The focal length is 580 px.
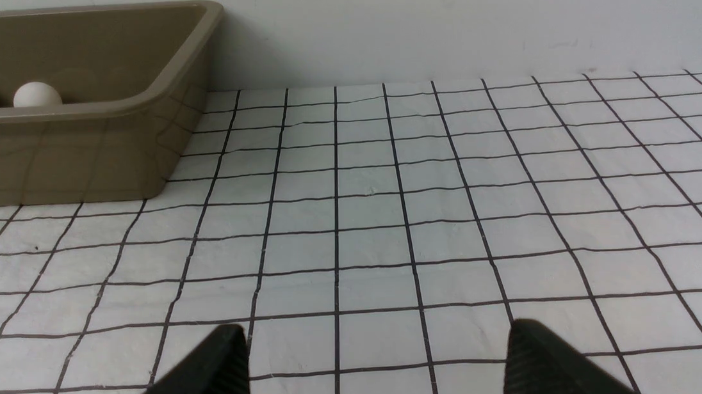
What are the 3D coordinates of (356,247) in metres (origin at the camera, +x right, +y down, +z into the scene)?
(0.004, 0.033, 0.381)

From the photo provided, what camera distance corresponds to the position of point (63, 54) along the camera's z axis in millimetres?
567

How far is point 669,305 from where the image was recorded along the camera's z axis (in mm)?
320

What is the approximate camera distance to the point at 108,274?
0.375 m

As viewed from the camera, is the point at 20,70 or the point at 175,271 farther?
the point at 20,70

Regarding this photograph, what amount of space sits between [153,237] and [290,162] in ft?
0.418

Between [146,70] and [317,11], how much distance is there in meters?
0.174

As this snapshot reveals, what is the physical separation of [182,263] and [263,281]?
2.36 inches

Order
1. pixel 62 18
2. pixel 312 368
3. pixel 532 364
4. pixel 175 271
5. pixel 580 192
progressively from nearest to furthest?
pixel 532 364
pixel 312 368
pixel 175 271
pixel 580 192
pixel 62 18

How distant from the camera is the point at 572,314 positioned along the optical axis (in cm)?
32.0

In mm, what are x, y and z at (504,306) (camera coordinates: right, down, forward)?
(87, 62, 328)

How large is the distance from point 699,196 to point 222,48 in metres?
0.434

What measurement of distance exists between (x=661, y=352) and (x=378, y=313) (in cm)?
14.8

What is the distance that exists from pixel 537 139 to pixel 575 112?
6.0 cm

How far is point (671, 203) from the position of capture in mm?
396

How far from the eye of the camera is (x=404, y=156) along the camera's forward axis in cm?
47.4

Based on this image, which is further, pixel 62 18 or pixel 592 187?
pixel 62 18

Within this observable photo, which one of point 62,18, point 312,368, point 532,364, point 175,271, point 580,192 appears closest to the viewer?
point 532,364

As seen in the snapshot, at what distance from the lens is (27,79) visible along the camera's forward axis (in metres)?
0.580

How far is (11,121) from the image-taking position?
37.5 centimetres

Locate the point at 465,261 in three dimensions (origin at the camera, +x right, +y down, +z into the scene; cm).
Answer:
(7.2, 4.0, 36.2)

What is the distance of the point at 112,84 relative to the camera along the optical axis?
57.8 cm

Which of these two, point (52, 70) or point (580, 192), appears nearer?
point (580, 192)
